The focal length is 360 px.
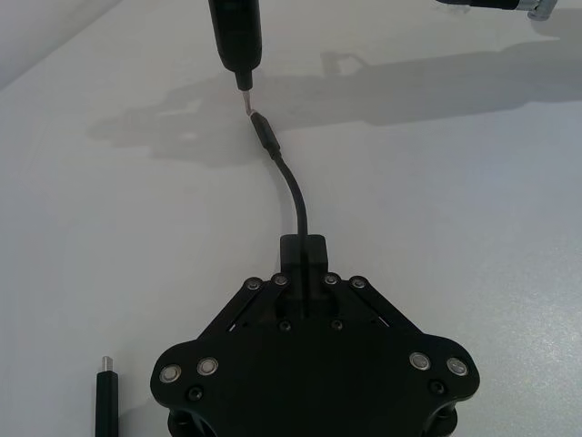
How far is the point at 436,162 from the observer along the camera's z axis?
9.23 inches

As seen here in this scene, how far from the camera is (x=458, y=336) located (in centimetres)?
17.5

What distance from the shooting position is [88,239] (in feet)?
0.77

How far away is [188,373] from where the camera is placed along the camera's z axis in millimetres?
100

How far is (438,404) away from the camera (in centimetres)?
9.3

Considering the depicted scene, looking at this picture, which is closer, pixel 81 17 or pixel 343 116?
pixel 343 116

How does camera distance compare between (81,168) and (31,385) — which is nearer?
(31,385)

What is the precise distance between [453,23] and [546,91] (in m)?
0.11

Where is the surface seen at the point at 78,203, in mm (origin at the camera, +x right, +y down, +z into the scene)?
(-148, -12, 249)

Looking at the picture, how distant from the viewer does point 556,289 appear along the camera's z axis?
0.604ft

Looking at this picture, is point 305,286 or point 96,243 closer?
point 305,286

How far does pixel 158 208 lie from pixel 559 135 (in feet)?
0.90

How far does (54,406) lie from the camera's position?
0.18 metres

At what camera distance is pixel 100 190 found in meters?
0.25

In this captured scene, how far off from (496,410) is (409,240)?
0.09 metres

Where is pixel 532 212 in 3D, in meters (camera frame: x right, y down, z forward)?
(0.143, -0.004, 0.209)

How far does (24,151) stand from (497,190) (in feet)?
1.12
